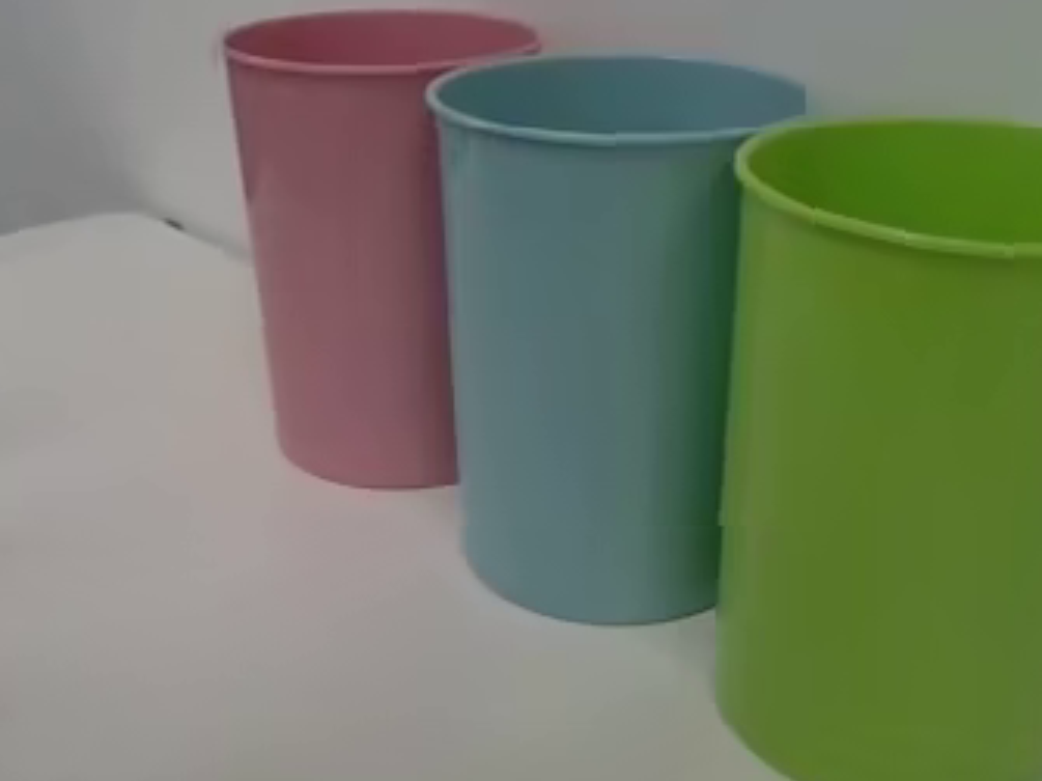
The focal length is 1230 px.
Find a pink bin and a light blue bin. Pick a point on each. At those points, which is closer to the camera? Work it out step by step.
Pink bin: pixel (334, 141), depth ≈ 56.6 cm
Light blue bin: pixel (589, 247), depth ≈ 46.4 cm
Comparison: 46.4 < 56.6
Closer to the camera: light blue bin
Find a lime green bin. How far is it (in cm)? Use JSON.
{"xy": [947, 412], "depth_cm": 37.6}
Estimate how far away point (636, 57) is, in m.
0.58
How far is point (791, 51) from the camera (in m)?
0.56
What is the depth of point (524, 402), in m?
0.51
